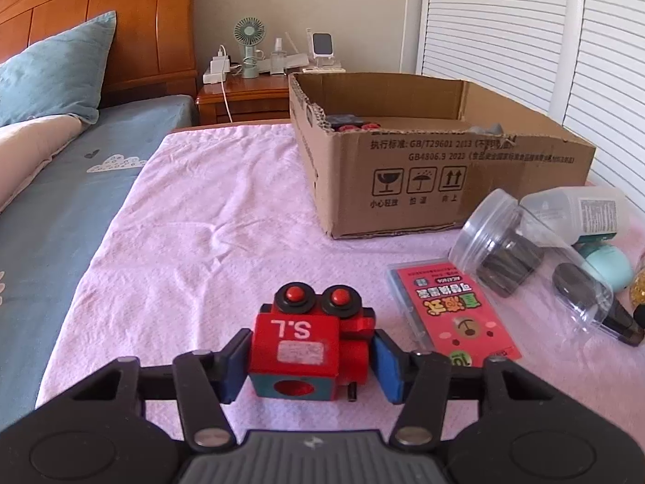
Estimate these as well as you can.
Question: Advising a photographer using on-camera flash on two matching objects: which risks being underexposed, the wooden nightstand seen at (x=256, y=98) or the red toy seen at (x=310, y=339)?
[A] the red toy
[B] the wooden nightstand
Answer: B

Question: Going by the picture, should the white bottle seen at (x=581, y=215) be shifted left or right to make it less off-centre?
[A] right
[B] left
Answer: B

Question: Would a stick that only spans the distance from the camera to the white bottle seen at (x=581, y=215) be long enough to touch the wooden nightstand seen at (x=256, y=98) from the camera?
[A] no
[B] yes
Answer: A

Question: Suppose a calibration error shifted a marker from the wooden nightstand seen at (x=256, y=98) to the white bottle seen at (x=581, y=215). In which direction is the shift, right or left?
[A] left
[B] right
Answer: B

